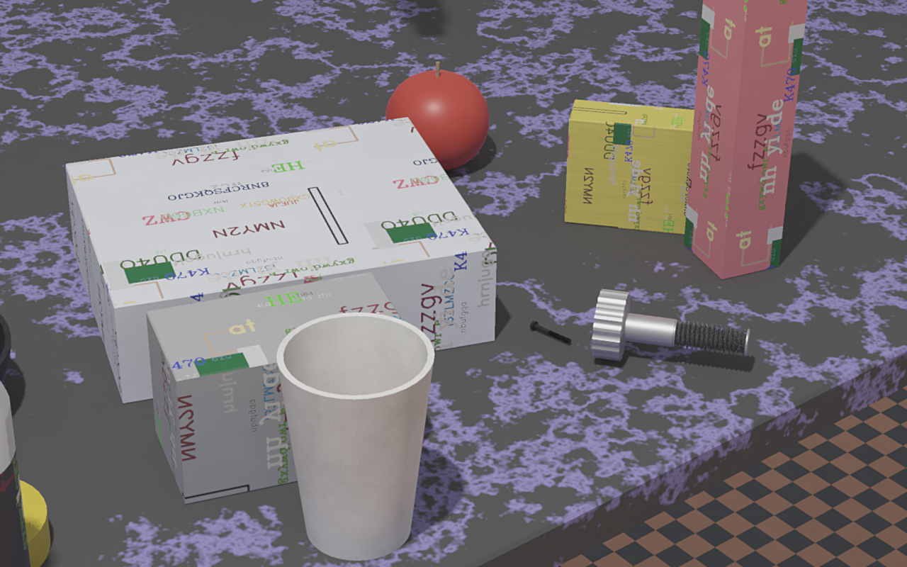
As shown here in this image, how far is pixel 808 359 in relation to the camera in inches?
44.50

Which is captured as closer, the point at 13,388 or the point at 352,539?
the point at 352,539

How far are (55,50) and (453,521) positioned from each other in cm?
61.9

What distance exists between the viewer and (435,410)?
1.085 metres

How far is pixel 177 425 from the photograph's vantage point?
0.992 m

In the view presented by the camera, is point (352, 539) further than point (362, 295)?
No

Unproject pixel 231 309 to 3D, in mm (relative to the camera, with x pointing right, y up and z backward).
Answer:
(-113, -13, -1027)

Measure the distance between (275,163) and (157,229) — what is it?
100 mm

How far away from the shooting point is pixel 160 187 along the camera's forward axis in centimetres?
116.5

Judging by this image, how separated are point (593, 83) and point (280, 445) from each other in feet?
1.668

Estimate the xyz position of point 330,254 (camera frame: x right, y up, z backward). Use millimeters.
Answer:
(-67, 16, -1102)

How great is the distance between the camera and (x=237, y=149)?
47.47 inches

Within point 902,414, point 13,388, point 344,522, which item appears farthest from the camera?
point 902,414

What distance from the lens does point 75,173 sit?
117.8cm

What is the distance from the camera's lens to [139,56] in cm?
146.1

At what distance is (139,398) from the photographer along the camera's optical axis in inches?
42.81

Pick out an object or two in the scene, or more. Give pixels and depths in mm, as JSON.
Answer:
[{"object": "cup", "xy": [356, 433], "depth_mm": 926}, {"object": "box", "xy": [628, 166], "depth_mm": 1230}]

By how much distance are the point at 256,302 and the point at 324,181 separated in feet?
0.520
